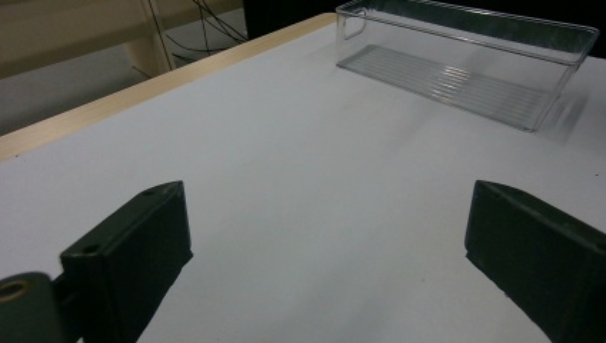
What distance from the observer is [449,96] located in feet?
1.19

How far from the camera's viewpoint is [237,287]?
20.1 centimetres

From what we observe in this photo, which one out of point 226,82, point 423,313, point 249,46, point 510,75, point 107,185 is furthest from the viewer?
point 249,46

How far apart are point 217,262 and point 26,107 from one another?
2048 millimetres

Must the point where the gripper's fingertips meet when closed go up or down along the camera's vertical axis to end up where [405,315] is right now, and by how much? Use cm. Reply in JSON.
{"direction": "down", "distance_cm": 7.9}

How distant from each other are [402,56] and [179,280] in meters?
0.37

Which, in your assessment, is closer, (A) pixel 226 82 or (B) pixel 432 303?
(B) pixel 432 303

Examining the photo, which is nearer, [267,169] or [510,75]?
[267,169]

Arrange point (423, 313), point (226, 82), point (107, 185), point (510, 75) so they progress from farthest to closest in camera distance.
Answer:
point (226, 82) → point (510, 75) → point (107, 185) → point (423, 313)

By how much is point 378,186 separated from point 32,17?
5.172ft

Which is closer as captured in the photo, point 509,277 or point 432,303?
point 509,277

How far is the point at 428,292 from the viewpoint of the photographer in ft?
0.64

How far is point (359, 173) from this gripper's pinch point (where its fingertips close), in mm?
169

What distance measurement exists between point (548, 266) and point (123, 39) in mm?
1770

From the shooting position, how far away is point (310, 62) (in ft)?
1.47

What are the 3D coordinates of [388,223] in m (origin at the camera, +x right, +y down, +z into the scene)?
(0.065, 0.039, 0.237)

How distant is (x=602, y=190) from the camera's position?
25.8 centimetres

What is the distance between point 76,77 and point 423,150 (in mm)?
2273

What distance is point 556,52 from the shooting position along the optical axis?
32.5 cm

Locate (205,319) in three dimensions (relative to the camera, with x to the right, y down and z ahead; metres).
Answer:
(-0.059, 0.089, 0.186)

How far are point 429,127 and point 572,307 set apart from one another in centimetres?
28.6

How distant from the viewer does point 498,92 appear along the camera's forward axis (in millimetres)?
358

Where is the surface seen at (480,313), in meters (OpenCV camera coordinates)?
(0.108, 0.086, 0.186)

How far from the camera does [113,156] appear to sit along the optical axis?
30.1 centimetres

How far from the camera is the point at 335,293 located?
0.646 ft

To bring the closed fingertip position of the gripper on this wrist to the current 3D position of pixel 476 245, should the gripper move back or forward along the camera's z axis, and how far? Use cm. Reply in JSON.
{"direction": "back", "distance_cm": 2.3}

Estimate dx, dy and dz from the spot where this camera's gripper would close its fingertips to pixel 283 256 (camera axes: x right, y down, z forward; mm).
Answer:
(-23, 52, 104)
